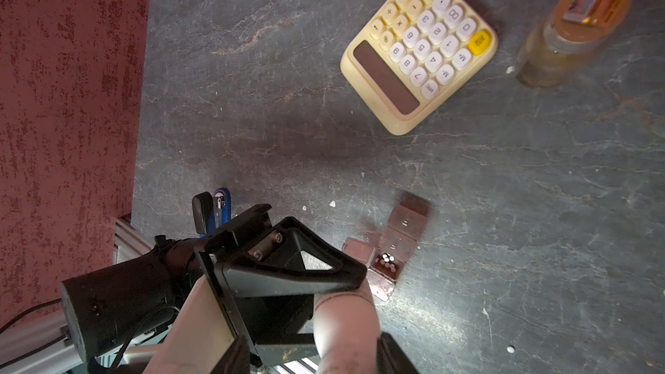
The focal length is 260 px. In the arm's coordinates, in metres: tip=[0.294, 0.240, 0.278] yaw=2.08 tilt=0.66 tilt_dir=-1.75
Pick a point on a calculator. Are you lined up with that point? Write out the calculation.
Calculator: at (420, 49)
Where the gripper would land if lowered vertically: (339, 316)
Error right in the picture ≈ 0.007 m
Error up in the picture ≈ 0.198 m
Picture right, in the arm's axes = (cos(yaw), sin(yaw)) = (cos(2.08), sin(2.08)) = (-0.487, 0.873)
Picture up, in the arm's axes = (-sin(yaw), cos(yaw)) = (-0.873, -0.487)
Move = error right × picture right + error up × picture up = 0.007 × (-0.487, 0.873) + 0.198 × (-0.873, -0.487) = (-0.176, -0.090) m
New position = tip + move = (0.294, 0.240) + (-0.176, -0.090) = (0.118, 0.150) m
Length of the move = √((-0.176)² + (-0.090)²) = 0.198 m
Lined up (within 0.02 m)? 0.198 ≥ 0.02, so no
